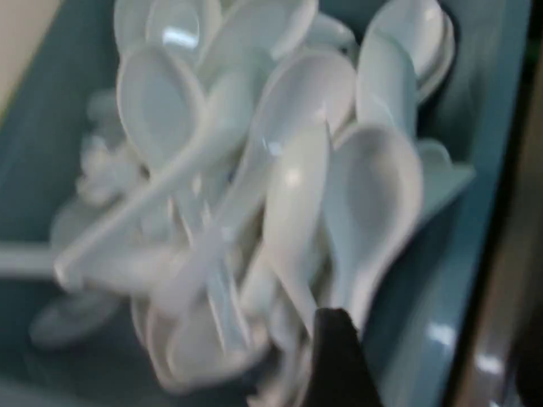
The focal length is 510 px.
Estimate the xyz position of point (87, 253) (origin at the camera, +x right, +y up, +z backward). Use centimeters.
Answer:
(-7.8, -2.1, -21.6)

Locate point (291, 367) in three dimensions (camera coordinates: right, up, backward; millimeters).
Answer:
(9, -74, -230)

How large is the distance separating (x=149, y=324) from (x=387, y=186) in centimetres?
12.1

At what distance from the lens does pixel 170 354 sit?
0.728 feet

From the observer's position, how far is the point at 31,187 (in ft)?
0.793

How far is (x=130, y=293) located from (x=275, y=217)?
7.5 cm

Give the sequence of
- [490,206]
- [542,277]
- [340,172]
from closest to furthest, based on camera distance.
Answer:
[340,172]
[490,206]
[542,277]

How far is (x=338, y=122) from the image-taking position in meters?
0.203

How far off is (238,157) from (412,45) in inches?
4.05

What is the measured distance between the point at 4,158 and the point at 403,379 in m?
0.200

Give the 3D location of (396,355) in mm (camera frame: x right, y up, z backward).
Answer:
(56, -68, -231)

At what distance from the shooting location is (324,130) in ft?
0.620

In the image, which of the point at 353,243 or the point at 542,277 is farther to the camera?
the point at 542,277

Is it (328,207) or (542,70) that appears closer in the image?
(328,207)

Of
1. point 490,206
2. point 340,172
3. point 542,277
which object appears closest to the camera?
point 340,172

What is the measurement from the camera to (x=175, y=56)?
227mm

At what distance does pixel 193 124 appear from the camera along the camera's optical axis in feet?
0.723

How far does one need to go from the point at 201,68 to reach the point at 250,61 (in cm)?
2.3

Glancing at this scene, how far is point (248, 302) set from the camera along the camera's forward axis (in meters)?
0.216

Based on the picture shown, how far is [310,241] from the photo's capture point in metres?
0.198

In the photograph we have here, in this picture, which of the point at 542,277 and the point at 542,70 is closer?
the point at 542,70

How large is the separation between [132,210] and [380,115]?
0.355 feet

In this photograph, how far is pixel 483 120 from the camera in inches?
9.25
